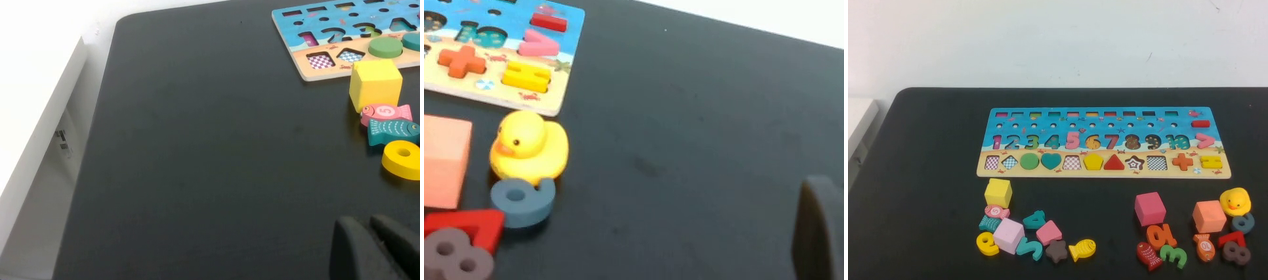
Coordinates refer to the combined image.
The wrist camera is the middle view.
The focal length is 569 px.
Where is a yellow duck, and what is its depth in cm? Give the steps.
Location: (528, 147)
Opposite edges: (494, 140), (567, 157)
Size in pixels = √((567 − 494)² + (157 − 140)²) = 75 px
Actual size ≈ 4.4 cm
Depth = focal length × actual size / size in pixels = 569 × 4.4 / 75 = 33.4 cm
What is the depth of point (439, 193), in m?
0.295
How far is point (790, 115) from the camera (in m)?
0.450
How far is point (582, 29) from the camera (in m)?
0.487
